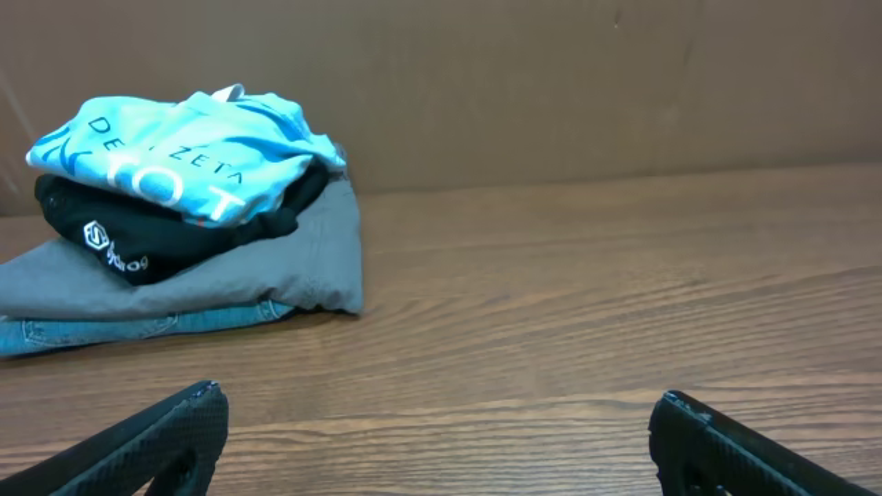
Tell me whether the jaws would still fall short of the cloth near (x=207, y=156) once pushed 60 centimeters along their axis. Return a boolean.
false
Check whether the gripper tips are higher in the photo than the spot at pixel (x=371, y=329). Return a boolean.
False.
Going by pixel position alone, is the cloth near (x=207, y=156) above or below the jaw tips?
In the frame, the cloth near (x=207, y=156) is above the jaw tips.
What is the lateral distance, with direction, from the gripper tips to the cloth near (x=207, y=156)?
About 19 centimeters left.
